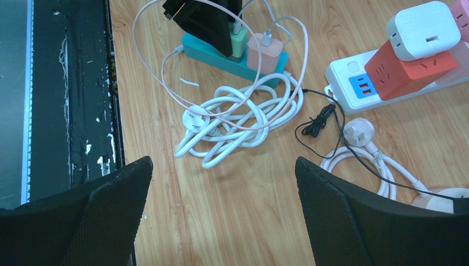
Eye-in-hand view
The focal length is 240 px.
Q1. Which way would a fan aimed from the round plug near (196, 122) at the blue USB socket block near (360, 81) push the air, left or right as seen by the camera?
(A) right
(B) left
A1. A

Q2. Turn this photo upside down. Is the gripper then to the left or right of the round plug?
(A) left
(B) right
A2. A

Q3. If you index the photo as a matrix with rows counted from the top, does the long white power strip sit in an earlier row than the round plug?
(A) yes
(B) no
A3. A

